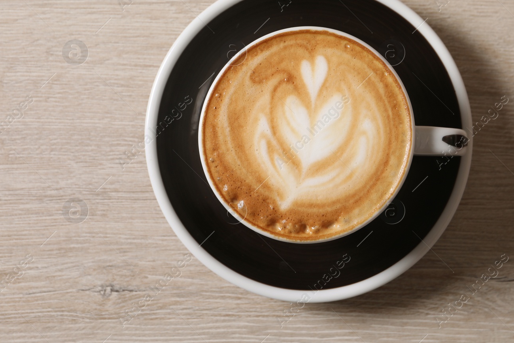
Tell me the width of the coffee cup at (295, 119) in the real world. [centimetres] No need to be exact.
=> 11 centimetres
At what distance from the camera does the saucer at (356, 247) appear? [centimetres] No need to be exact.
=> 24 centimetres
At what distance from the camera does the coffee cup at (295, 119) appear? [centimetres] No need to be exact.
=> 22 centimetres
